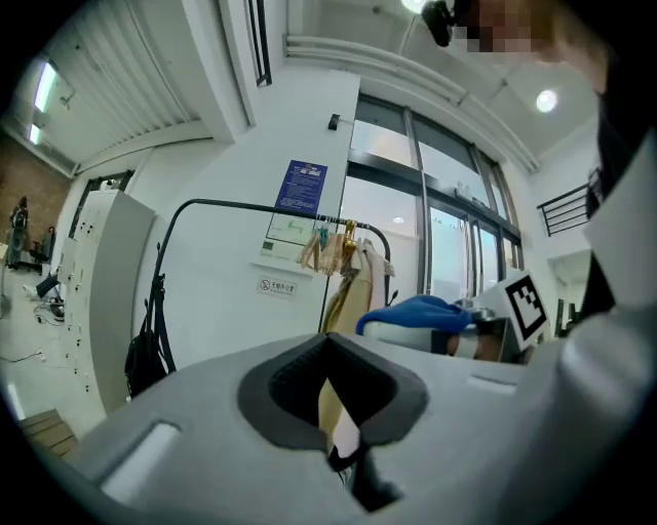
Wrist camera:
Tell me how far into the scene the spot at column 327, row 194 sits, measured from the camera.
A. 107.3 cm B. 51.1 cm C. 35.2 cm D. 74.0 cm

A

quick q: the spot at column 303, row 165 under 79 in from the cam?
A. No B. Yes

B

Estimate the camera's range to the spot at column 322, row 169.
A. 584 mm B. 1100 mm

B

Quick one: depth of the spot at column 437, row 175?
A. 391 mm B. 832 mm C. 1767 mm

C

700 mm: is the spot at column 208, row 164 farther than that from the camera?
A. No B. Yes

B

